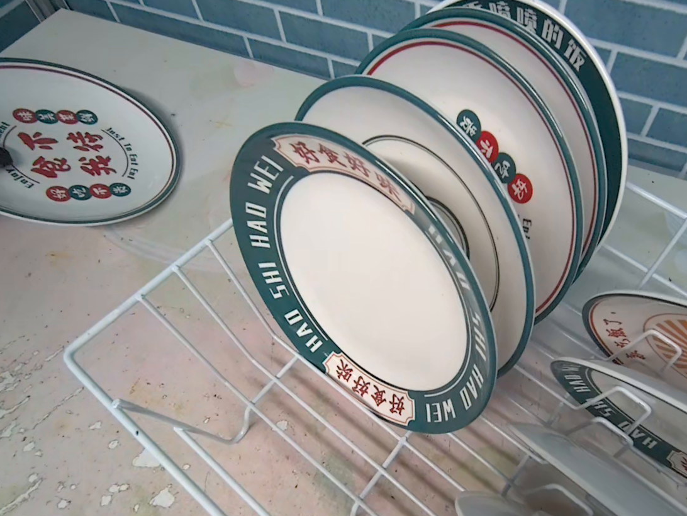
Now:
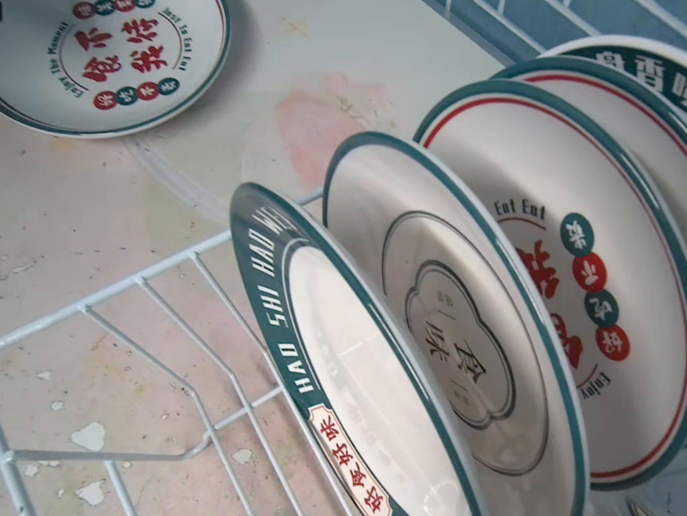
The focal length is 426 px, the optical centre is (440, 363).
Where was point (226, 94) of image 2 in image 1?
[182, 182]
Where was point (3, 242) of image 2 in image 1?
[32, 341]
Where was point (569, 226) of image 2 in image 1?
[461, 122]
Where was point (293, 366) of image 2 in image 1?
[301, 330]
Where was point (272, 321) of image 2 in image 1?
[275, 294]
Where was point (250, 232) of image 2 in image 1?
[246, 206]
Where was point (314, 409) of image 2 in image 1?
[327, 361]
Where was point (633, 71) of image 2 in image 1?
[465, 15]
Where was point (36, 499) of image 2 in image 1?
out of view
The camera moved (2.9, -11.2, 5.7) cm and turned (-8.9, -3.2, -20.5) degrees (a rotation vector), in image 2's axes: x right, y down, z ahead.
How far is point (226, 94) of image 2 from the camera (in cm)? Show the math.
Match in image 1: (182, 182)
Lens distortion: small, but non-square pixels can throw off triangulation
Estimated depth ~ 37.5 cm
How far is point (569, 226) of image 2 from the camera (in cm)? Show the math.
Match in image 1: (461, 122)
Lens distortion: small, but non-square pixels can throw off triangulation
Estimated depth ~ 18.0 cm
